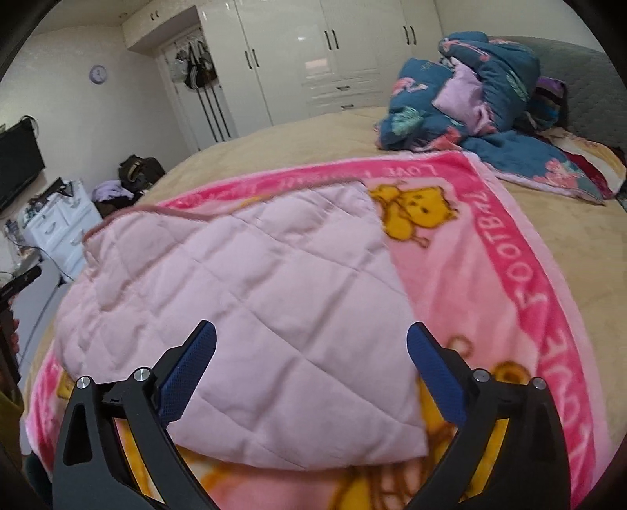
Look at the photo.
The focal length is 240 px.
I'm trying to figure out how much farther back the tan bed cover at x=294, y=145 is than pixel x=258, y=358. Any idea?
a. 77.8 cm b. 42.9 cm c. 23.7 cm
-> a
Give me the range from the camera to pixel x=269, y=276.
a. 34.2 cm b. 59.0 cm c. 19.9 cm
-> c
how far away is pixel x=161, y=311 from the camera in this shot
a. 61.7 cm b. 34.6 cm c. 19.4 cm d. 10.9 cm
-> c
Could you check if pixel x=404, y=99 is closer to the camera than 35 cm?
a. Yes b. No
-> b
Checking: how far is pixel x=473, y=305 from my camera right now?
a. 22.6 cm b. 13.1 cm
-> a
